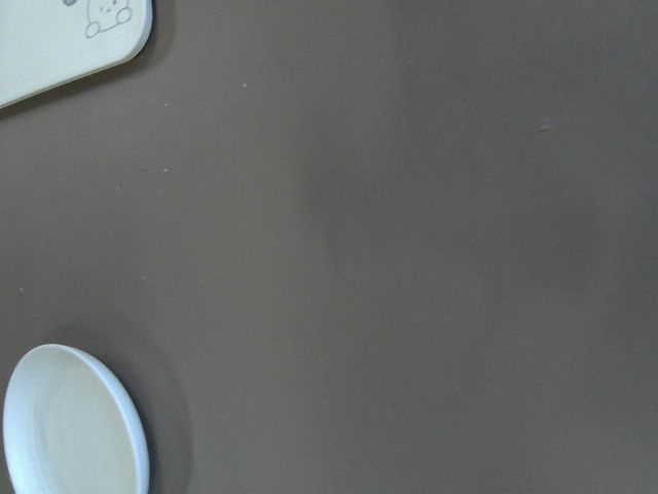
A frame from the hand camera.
What's the camera depth reading for the spot at pixel x=491, y=269?
Answer:
269 millimeters.
For this image, determine the depth of the spot at pixel x=169, y=33.
Answer:
366 millimeters.
When you look at this picture and think about how far things are from the camera, which would you say is nearer, the spot at pixel x=6, y=41 or the spot at pixel x=395, y=128?
Answer:
The spot at pixel x=395, y=128.
Measure how far the spot at pixel x=34, y=32 and the spot at pixel x=169, y=33 are from each other.
Answer:
144 millimeters.
Answer this for the image: the spot at pixel x=34, y=32 closer to the camera than the spot at pixel x=583, y=66?
Answer:
No.
What's the z-distance of the spot at pixel x=8, y=408 from the camera?
Answer:
467 millimeters.
